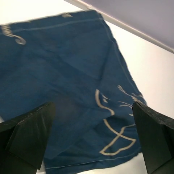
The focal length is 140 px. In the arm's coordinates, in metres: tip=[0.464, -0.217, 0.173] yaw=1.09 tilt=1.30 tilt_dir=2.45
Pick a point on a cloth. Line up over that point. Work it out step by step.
Cloth: at (54, 72)
Where the gripper would land: (47, 119)
Gap right in the picture ≈ 0.004 m
Gap up in the picture ≈ 0.099 m
Picture right, in the arm's axes = (cos(yaw), sin(yaw)) = (cos(1.09), sin(1.09)) = (0.462, 0.887)
Picture up, in the arm's axes = (-sin(yaw), cos(yaw)) = (-0.887, 0.462)
Move = gap right × picture right + gap up × picture up = 0.004 × (0.462, 0.887) + 0.099 × (-0.887, 0.462) = (-0.086, 0.049) m
New position = tip + move = (0.464, -0.217) + (-0.086, 0.049) = (0.378, -0.168) m
Distance to move = √((-0.086)² + 0.049²) = 0.099 m
Lined up already (within 0.02 m)? 0.099 ≥ 0.02, so no
